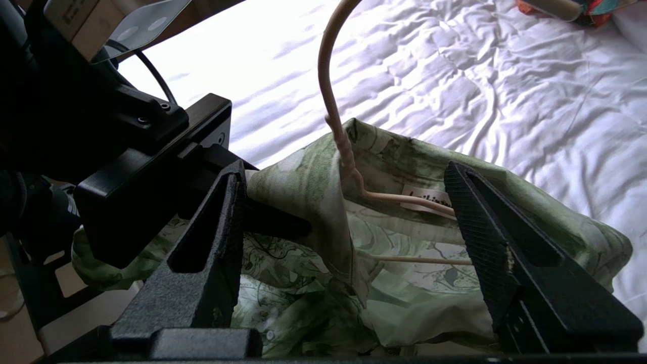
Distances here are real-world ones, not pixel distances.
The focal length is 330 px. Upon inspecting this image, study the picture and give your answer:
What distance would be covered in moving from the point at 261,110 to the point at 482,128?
0.427 m

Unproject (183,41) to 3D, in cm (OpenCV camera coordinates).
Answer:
(-29.9, -30.1, 69.0)

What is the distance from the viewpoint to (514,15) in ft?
2.437

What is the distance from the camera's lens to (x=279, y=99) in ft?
2.104

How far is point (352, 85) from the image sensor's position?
0.663m

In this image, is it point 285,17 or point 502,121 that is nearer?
point 502,121

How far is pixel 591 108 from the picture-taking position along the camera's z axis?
0.633 m

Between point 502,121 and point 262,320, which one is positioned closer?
point 262,320

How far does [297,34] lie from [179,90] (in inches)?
10.97

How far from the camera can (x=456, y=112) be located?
637 millimetres

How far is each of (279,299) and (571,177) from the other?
1.803ft

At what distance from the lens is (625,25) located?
683mm

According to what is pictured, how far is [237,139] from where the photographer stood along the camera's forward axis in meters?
0.601

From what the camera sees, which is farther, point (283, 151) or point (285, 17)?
point (285, 17)

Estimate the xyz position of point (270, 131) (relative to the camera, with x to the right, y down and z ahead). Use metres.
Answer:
(-0.101, -0.096, 0.611)

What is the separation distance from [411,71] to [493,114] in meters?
0.184

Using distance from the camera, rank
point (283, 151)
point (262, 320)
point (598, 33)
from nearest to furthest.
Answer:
point (262, 320) → point (283, 151) → point (598, 33)

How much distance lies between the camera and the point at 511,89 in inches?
25.84

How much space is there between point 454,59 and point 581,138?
0.287 meters

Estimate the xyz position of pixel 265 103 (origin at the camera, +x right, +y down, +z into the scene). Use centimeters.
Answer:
(-11.5, -15.5, 63.6)

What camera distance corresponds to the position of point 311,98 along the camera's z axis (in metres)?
0.646

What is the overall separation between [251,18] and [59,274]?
2.008 ft

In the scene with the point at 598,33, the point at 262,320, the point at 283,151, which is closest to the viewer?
the point at 262,320
